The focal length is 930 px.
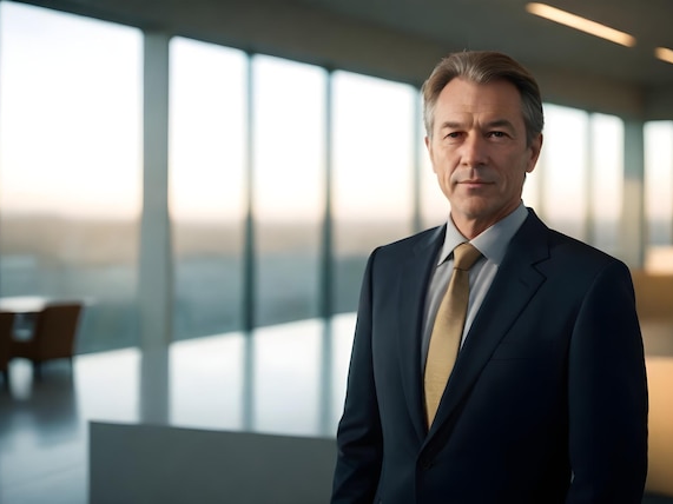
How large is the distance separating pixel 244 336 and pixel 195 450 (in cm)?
654

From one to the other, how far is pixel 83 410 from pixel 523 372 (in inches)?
244

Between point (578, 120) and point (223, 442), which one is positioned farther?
point (578, 120)

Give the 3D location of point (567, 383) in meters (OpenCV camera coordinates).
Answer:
(0.38, 0.22, 1.52)

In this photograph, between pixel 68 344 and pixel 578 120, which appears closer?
pixel 68 344

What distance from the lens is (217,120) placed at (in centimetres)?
1161

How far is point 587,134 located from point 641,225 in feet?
6.05

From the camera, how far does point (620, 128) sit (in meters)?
15.7

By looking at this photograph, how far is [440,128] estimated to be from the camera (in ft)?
5.22

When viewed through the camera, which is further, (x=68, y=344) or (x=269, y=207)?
(x=269, y=207)

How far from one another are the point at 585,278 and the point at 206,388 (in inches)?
174

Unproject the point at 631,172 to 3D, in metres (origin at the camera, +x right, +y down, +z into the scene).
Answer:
(5.03, -1.36, 15.83)

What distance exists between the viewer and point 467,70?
61.4 inches

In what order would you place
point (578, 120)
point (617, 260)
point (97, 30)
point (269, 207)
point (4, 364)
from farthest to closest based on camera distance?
point (578, 120) → point (269, 207) → point (97, 30) → point (4, 364) → point (617, 260)

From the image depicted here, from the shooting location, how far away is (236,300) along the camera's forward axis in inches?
478

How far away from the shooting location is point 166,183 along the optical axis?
10.8 metres

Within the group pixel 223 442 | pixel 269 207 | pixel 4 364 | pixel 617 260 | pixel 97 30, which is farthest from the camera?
pixel 269 207

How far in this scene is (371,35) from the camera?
41.1 feet

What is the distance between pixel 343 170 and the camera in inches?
528

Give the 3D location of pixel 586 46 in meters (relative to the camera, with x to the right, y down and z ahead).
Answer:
(3.55, -2.92, 13.16)

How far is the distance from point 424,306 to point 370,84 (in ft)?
39.7

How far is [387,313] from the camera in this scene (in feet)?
5.53

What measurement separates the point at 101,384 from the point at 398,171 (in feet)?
23.4
